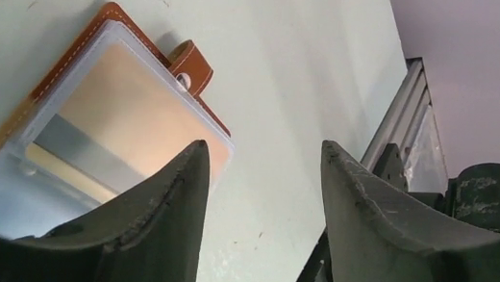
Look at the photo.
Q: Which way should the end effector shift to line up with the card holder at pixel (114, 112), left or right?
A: left
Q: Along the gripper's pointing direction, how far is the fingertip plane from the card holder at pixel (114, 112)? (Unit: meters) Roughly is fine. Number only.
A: 0.02
